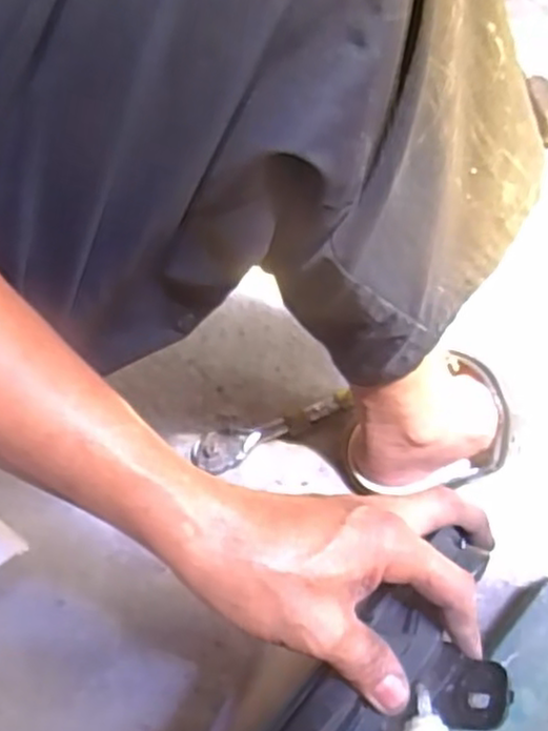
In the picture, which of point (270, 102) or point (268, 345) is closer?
point (270, 102)

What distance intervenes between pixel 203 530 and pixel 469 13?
0.25 meters

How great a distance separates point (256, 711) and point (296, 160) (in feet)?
0.91

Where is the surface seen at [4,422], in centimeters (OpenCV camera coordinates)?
(-10.0, 2.2, 29.0)

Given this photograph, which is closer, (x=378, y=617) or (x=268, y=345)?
(x=378, y=617)

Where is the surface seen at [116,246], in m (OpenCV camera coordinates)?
(-0.063, -0.048, 0.317)

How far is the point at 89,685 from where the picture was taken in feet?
2.04

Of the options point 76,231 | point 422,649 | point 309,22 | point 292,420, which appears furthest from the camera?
point 292,420

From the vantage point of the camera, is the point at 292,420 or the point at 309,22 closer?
the point at 309,22

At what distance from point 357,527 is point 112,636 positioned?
15.26 inches

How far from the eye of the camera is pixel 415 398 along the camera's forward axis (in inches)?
20.23

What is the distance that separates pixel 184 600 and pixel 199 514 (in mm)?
355

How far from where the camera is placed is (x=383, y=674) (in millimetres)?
330

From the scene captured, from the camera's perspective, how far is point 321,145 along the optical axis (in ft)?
0.90

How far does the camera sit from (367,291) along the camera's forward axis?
373 mm

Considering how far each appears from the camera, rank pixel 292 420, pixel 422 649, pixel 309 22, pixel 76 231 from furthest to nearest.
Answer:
1. pixel 292 420
2. pixel 422 649
3. pixel 76 231
4. pixel 309 22

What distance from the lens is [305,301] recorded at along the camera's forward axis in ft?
1.32

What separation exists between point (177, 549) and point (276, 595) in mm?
45

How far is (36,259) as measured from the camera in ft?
1.00

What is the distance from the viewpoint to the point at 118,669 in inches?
24.57

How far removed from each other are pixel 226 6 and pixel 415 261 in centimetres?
17.7

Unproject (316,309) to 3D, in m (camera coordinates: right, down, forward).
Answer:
(0.024, -0.029, 0.404)

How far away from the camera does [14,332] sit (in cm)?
29.4
